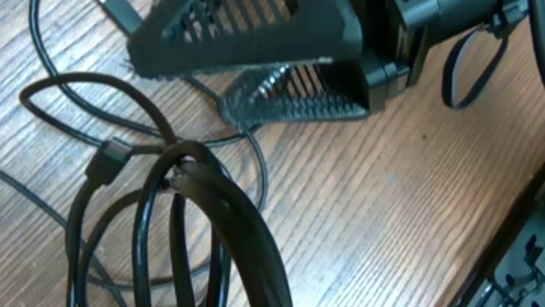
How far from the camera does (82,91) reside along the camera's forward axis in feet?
1.017

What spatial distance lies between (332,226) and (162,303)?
129mm

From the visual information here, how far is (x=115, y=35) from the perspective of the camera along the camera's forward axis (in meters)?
0.318

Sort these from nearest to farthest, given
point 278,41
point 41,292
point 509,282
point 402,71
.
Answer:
point 278,41 < point 402,71 < point 41,292 < point 509,282

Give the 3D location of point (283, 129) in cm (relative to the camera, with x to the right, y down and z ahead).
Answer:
(0.8, -1.7, 34.9)

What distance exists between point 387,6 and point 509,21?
0.194ft

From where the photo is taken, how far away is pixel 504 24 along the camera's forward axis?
201 mm

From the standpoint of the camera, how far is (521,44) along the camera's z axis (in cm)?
42.0

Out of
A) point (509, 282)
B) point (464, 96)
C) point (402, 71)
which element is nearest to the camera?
point (402, 71)

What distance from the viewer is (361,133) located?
14.46 inches

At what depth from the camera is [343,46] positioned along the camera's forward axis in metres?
0.150

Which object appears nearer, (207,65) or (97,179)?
(207,65)

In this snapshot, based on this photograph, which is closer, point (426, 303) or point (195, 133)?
point (195, 133)

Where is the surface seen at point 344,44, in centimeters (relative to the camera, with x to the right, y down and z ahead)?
(2.2, -3.3, 14.9)

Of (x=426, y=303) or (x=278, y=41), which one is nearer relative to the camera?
(x=278, y=41)

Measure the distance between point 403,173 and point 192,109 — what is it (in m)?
0.167

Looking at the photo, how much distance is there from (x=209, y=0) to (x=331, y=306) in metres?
0.252

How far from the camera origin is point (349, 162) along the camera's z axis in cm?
36.3

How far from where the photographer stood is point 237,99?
0.266 meters

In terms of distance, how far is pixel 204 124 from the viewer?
1.091 ft

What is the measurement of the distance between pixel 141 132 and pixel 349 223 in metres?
0.160

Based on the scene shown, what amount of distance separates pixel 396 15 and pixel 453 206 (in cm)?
25.5

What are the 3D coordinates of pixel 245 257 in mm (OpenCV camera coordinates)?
(-5, 19, 89)
